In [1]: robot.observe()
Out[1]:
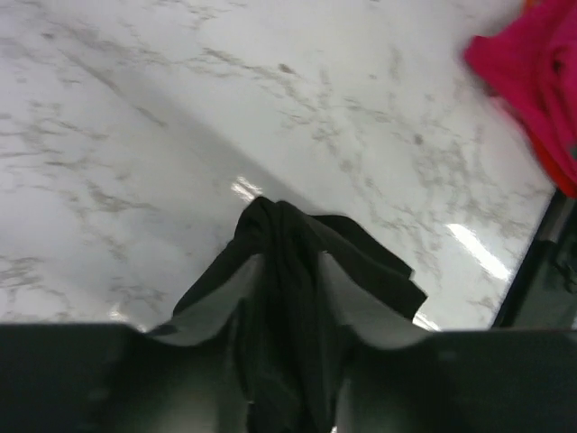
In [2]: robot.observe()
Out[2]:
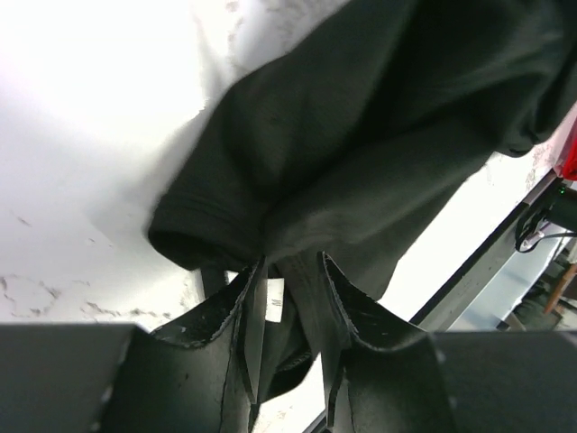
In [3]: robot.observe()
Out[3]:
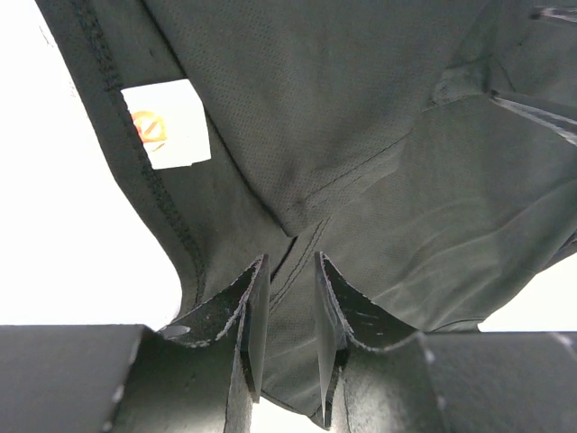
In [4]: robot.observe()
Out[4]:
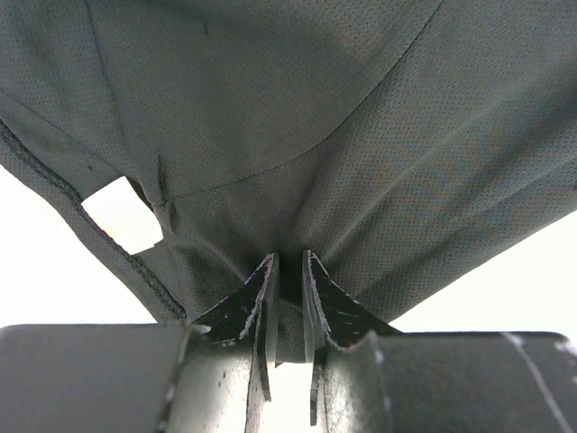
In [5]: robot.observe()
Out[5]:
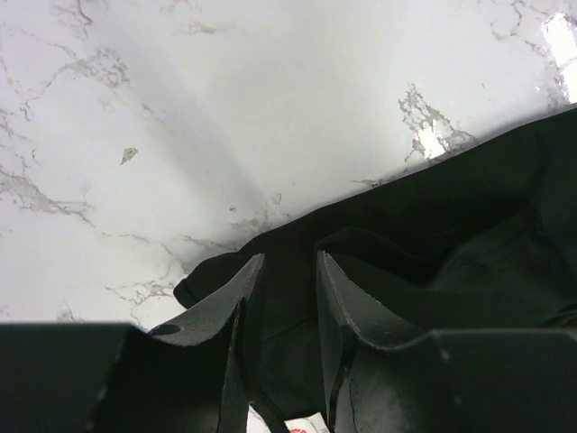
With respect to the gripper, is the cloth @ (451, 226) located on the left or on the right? Right.
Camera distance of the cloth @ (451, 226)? 18.7 cm.
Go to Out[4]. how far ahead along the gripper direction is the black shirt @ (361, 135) Close to 2.1 cm.
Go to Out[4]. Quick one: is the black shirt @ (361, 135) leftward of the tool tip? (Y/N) N
